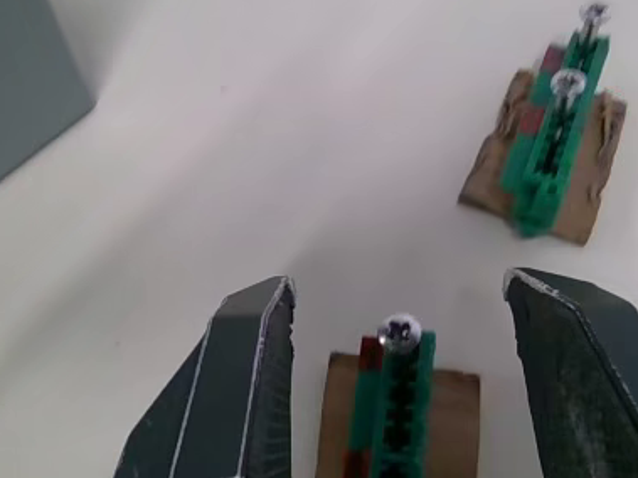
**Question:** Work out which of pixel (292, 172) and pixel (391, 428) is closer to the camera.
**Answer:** That's pixel (391, 428).

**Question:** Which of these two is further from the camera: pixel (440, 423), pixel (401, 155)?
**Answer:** Pixel (401, 155) lies farther out.

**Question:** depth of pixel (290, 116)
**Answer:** Somewhere near 13.9 cm.

